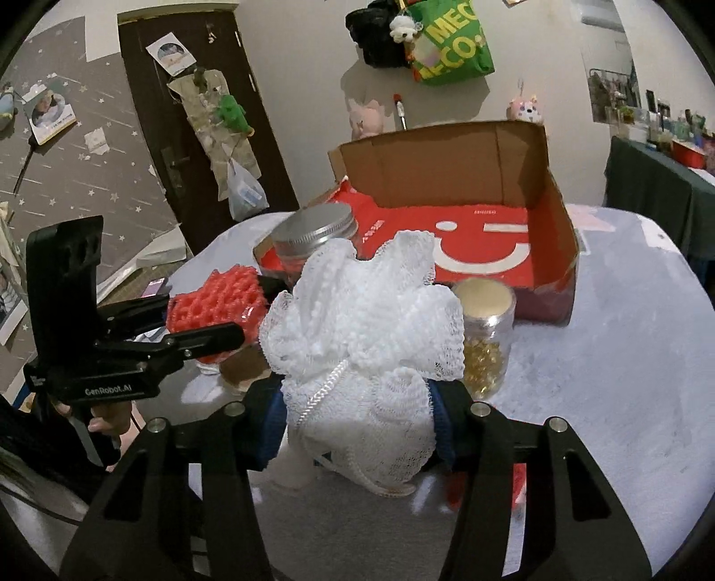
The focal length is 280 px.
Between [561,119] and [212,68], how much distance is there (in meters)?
1.778

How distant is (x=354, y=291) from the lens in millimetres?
96

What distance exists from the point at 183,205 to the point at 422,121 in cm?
120.4

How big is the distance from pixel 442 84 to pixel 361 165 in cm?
79.9

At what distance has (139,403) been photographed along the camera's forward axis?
24.7cm

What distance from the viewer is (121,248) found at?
2.689 feet

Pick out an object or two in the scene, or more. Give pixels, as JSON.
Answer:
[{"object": "white mesh bath pouf", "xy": [362, 326]}]

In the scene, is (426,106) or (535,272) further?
(426,106)

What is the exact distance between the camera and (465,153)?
371mm

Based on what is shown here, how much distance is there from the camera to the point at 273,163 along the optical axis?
61.36 inches

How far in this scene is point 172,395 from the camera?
0.249m

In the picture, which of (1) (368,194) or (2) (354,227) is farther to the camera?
(1) (368,194)

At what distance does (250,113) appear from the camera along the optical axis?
134.1cm

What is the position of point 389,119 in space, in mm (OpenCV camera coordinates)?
(170, -810, 1177)

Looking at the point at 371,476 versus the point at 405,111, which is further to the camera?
the point at 405,111

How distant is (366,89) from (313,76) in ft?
1.083

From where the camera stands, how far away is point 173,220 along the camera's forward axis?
103.3 centimetres

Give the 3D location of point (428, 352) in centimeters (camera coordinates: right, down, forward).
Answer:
(2.3, 2.1, 8.4)
